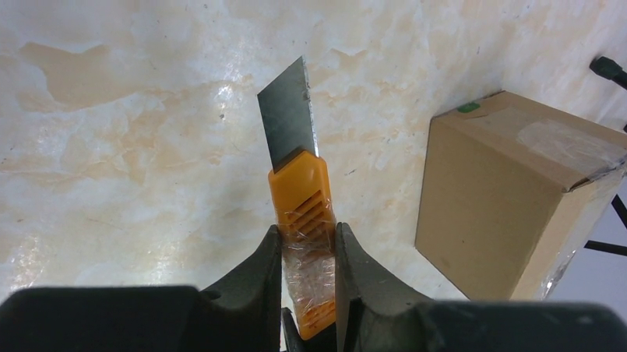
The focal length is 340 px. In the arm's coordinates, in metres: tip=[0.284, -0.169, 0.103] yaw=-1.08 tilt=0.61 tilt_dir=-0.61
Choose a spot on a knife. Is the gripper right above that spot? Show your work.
Knife: pixel (301, 187)
Going straight down, the gripper lands at: (311, 230)
Offset right in the picture ~ -0.007 m
Offset up in the picture ~ 0.027 m
Picture right, in the arm's axes = (cos(yaw), sin(yaw)) = (cos(-1.08), sin(-1.08)) = (0.471, -0.882)
Picture up, in the arm's axes = (-sin(yaw), cos(yaw)) = (0.882, 0.471)
Move = offset right * picture right + offset up * picture up = -0.007 * (0.471, -0.882) + 0.027 * (0.882, 0.471) = (0.021, 0.019) m
Goal = tip + move = (0.284, -0.169) + (0.021, 0.019) = (0.305, -0.150) m
Length of the move = sqrt(0.021**2 + 0.019**2) = 0.028 m
Lined up (within 0.02 m)? 0.028 >= 0.02, so no
